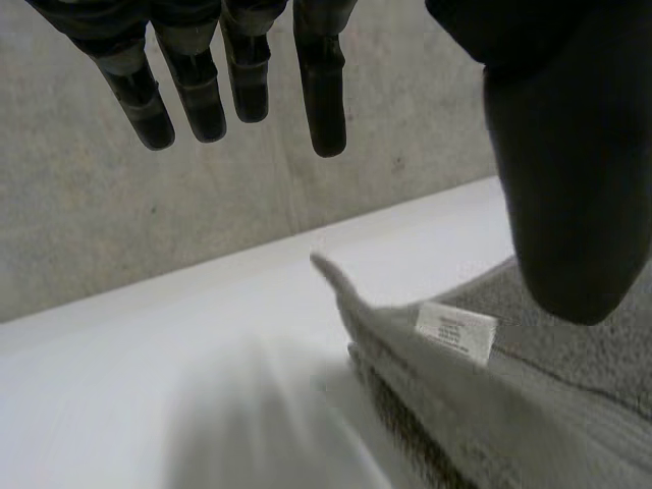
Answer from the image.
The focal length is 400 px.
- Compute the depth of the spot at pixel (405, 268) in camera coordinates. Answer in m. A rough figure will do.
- 0.41 m
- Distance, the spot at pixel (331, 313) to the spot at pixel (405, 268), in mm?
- 104 mm
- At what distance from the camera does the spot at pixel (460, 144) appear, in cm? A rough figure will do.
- 76 cm
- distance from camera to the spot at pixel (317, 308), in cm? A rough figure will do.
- 36 cm
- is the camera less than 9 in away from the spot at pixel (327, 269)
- no
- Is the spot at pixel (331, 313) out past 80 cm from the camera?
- no
